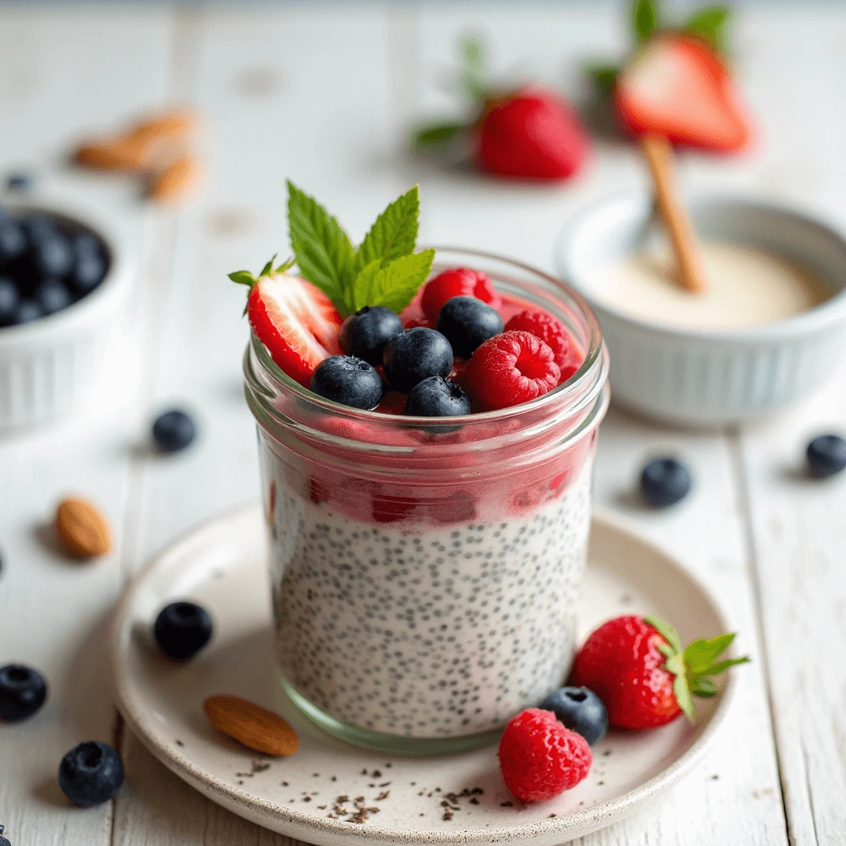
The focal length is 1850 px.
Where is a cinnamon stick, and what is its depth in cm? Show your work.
Pixel: (674, 213)
Edge pixels: (650, 135), (698, 292)
Size in pixels = sqrt((698 - 650)^2 + (292 - 135)^2) = 164 px
Physical size ≈ 4.4 cm
Distance from the camera = focal length * physical size / size in pixels = 1850 * 4.4 / 164 = 49.6 cm
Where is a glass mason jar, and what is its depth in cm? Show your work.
Pixel: (427, 544)
Edge pixels: (363, 743), (522, 267)
Size in pixels = sqrt((522 - 363)^2 + (743 - 267)^2) = 502 px
Physical size ≈ 9.5 cm
Distance from the camera = focal length * physical size / size in pixels = 1850 * 9.5 / 502 = 35.0 cm
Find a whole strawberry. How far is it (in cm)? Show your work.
Pixel: (648, 671)
Edge pixels: (572, 669), (746, 661)
Size in pixels = sqrt((746 - 572)^2 + (669 - 661)^2) = 174 px
Physical size ≈ 3.4 cm
Distance from the camera = focal length * physical size / size in pixels = 1850 * 3.4 / 174 = 36.1 cm
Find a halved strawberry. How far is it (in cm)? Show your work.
Pixel: (682, 97)
Edge pixels: (628, 64), (751, 135)
Size in pixels = sqrt((751 - 628)^2 + (135 - 64)^2) = 142 px
Physical size ≈ 4.5 cm
Distance from the camera = focal length * physical size / size in pixels = 1850 * 4.5 / 142 = 58.6 cm
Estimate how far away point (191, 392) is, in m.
0.482
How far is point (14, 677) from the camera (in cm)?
37.4
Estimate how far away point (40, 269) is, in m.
0.471
